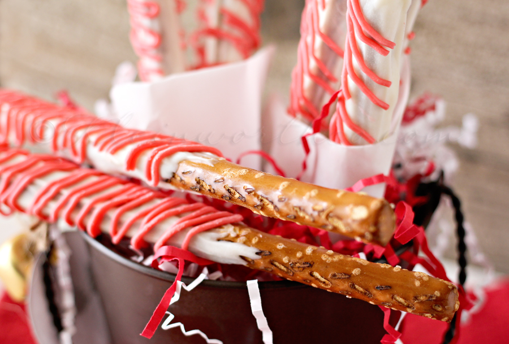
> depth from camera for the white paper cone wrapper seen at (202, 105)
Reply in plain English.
I'd say 20.1 cm.
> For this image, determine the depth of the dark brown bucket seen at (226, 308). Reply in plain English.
Maybe 14.8 cm.
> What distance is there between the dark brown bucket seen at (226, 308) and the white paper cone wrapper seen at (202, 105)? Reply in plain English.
Close to 8.7 cm.
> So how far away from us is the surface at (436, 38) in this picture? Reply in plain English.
Close to 25.5 cm.
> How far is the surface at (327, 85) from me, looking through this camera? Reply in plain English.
It's 17.5 cm away.
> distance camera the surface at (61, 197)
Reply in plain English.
Close to 17.0 cm.
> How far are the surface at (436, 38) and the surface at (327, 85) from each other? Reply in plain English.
It comes to 11.1 cm.
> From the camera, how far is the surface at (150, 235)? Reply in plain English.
Depth: 15.7 cm.
